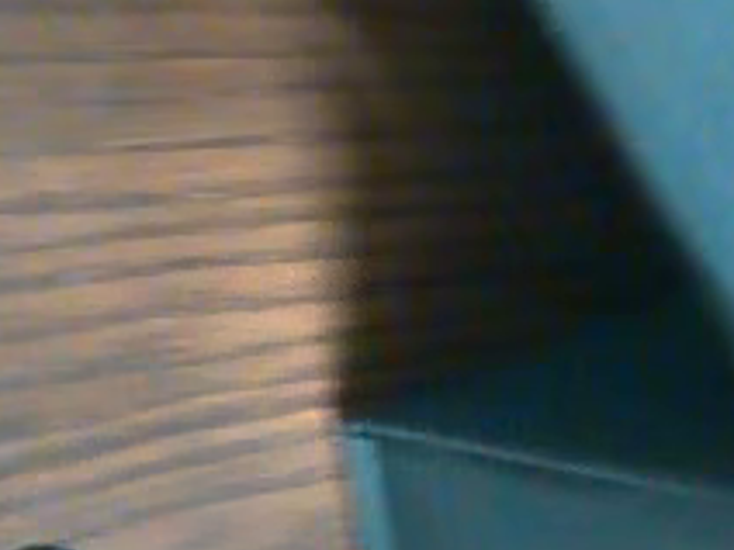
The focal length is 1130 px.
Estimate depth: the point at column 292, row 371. 6.4 inches
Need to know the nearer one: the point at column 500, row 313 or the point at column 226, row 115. the point at column 226, row 115
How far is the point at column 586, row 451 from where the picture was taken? 5.0 inches
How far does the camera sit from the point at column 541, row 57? 7.5 inches
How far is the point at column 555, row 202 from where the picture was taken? 7.6 inches
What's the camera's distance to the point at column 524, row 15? 7.4 inches
